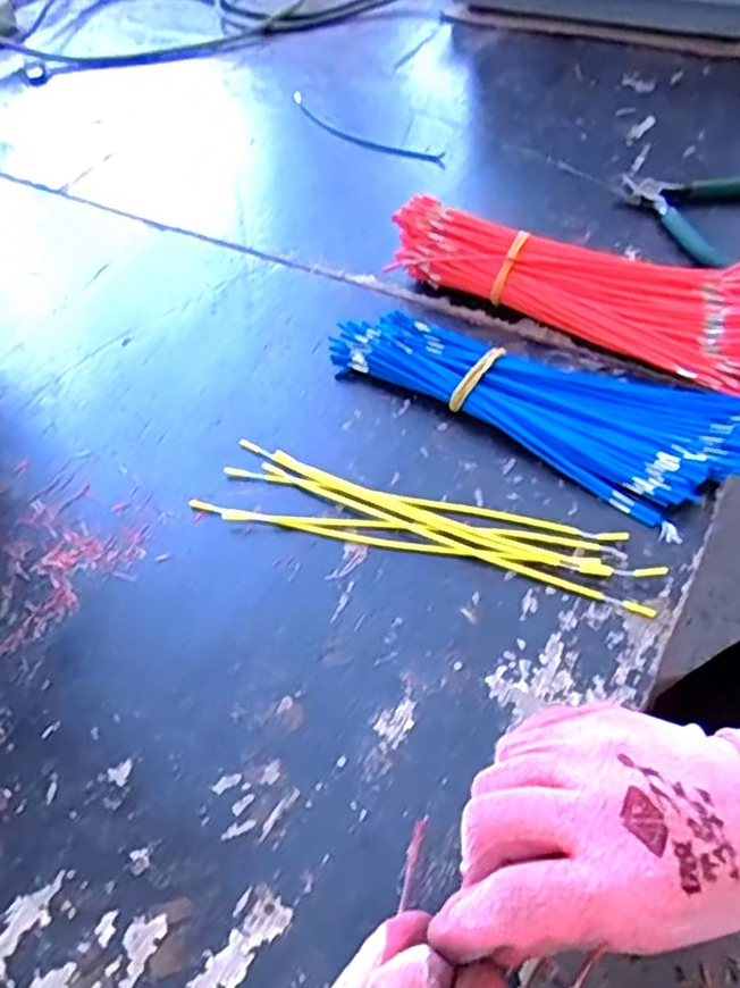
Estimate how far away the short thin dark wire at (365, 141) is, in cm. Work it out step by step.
Endpoints: (292, 101), (444, 166)
Physical span ≈ 15.3 cm
Span in the image = √((444 - 292)² + (166 - 101)²) = 165 px
Focal length ≈ 770 px
Depth = focal length · physical span / span in the image = 770 · 15.3 / 165 = 71.4 cm
